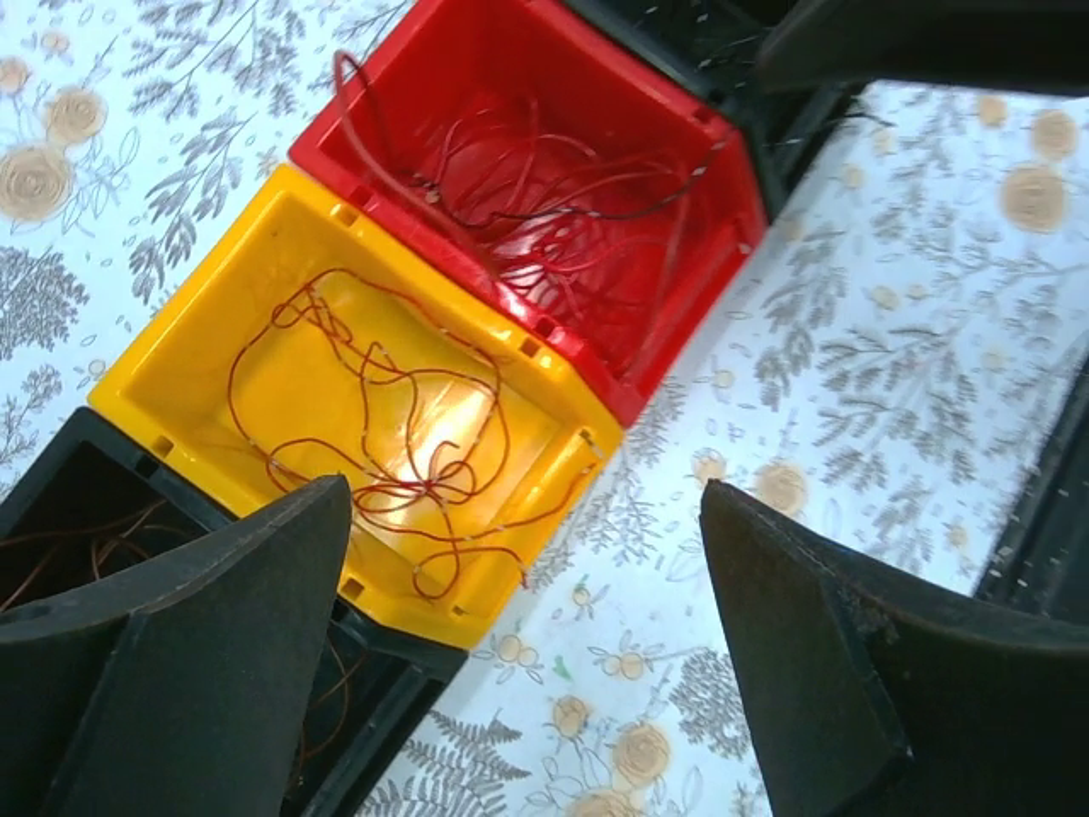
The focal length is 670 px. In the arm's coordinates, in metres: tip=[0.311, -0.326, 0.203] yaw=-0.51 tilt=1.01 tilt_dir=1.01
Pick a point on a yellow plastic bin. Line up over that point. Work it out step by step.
Yellow plastic bin: pixel (296, 390)
Going straight down, the gripper lands at: (500, 499)
Offset right in the image ~ -0.099 m
Offset up in the image ~ 0.051 m
Image right, in the arm's axes = (cos(yaw), sin(yaw)) = (cos(-0.51), sin(-0.51)) = (0.873, -0.488)
Image up, in the arm's axes = (-sin(yaw), cos(yaw)) = (0.488, 0.873)
Move = offset right * image right + offset up * image up = -0.099 * (0.873, -0.488) + 0.051 * (0.488, 0.873) = (-0.062, 0.093) m
Target = tip + move = (0.311, -0.326) + (-0.062, 0.093) = (0.249, -0.233) m
Distance to move = sqrt((-0.062)**2 + 0.093**2) = 0.112 m
Lined up already (within 0.02 m)? 0.112 >= 0.02, so no
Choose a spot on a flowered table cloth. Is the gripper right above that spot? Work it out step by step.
Flowered table cloth: pixel (875, 382)
Going straight down, the gripper lands at: (500, 499)
Offset right in the image ~ 0.197 m
Offset up in the image ~ 0.061 m
Image right, in the arm's axes = (cos(yaw), sin(yaw)) = (cos(-0.51), sin(-0.51)) = (0.873, -0.488)
Image up, in the arm's axes = (-sin(yaw), cos(yaw)) = (0.488, 0.873)
Move = offset right * image right + offset up * image up = 0.197 * (0.873, -0.488) + 0.061 * (0.488, 0.873) = (0.202, -0.043) m
Target = tip + move = (0.311, -0.326) + (0.202, -0.043) = (0.513, -0.369) m
Distance to move = sqrt(0.202**2 + (-0.043)**2) = 0.207 m
Lined up (within 0.02 m)? 0.207 >= 0.02, so no
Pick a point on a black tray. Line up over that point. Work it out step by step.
Black tray: pixel (92, 477)
Going straight down, the gripper lands at: (500, 499)
Offset right in the image ~ -0.161 m
Offset up in the image ~ 0.006 m
Image right, in the arm's axes = (cos(yaw), sin(yaw)) = (cos(-0.51), sin(-0.51)) = (0.873, -0.488)
Image up, in the arm's axes = (-sin(yaw), cos(yaw)) = (0.488, 0.873)
Move = offset right * image right + offset up * image up = -0.161 * (0.873, -0.488) + 0.006 * (0.488, 0.873) = (-0.138, 0.084) m
Target = tip + move = (0.311, -0.326) + (-0.138, 0.084) = (0.173, -0.242) m
Distance to move = sqrt((-0.138)**2 + 0.084**2) = 0.162 m
Lined up already (within 0.02 m)? 0.162 >= 0.02, so no
